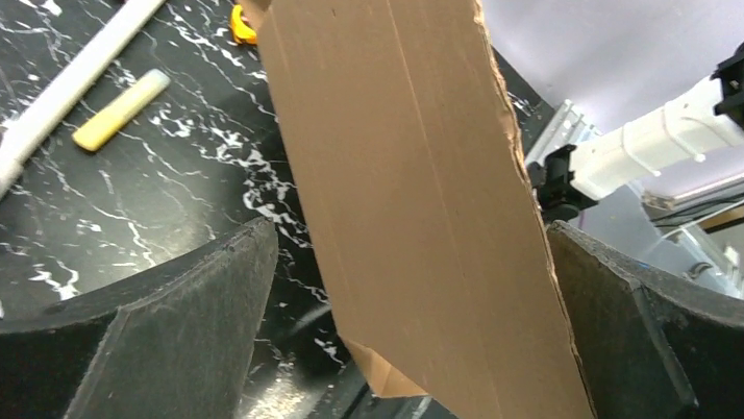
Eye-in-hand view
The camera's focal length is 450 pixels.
(1) Sideways move to line up with the yellow marker at [97, 131], please. Use inches.
Solution: left: 13 inches
(2) Robot self-check: advance 20 inches in gripper direction; still short of the yellow marker at [97, 131]? True or false?
Solution: false
